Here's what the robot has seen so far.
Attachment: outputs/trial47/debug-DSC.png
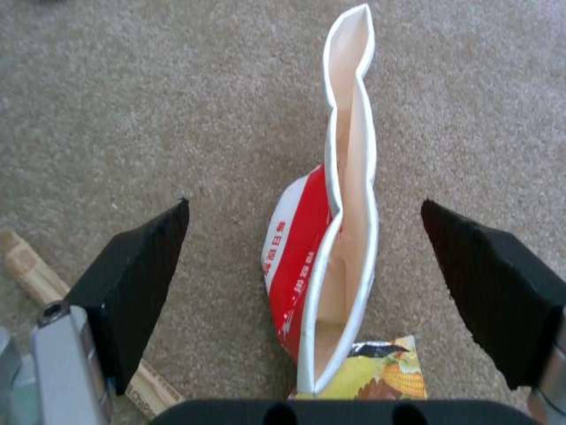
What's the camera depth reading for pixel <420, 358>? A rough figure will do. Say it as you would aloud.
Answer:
Nineteen centimetres.
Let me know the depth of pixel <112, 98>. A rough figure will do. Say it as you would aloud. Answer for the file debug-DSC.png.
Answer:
Twenty-five centimetres.
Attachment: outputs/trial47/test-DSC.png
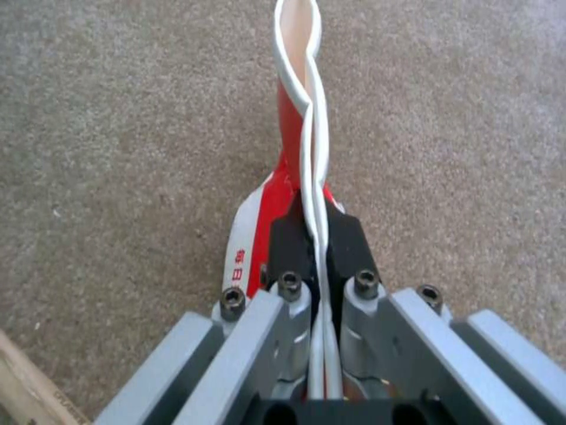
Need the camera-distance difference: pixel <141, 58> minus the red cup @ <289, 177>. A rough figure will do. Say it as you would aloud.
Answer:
Ten centimetres.
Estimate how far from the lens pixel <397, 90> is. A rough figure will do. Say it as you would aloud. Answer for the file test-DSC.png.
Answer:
Twenty-eight centimetres.
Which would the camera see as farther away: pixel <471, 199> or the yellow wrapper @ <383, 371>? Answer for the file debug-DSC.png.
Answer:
Pixel <471, 199>.
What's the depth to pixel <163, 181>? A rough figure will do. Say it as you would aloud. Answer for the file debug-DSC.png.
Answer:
Twenty-three centimetres.
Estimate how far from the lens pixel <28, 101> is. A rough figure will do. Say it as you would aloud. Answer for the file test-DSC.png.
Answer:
Twenty-two centimetres.
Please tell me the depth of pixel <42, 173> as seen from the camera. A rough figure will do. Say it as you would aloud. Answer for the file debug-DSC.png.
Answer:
Twenty-two centimetres.
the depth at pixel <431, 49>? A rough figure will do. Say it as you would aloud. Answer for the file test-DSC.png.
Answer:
Thirty-three centimetres.
